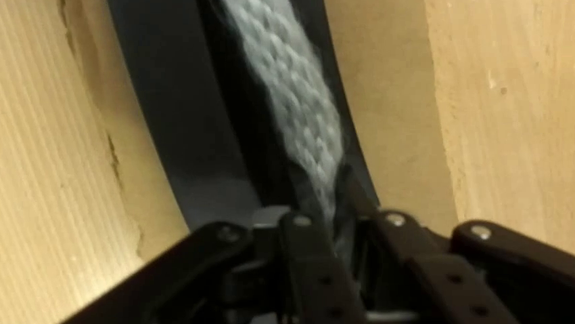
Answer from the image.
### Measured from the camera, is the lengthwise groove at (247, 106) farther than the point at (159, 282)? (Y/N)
Y

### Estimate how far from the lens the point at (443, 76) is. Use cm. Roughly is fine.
about 26 cm

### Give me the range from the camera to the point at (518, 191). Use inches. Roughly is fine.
about 11 in

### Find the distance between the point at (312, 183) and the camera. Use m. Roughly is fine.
about 0.16 m

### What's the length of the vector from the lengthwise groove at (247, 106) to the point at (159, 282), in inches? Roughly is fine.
about 3 in

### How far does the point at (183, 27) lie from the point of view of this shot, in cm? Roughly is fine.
about 16 cm

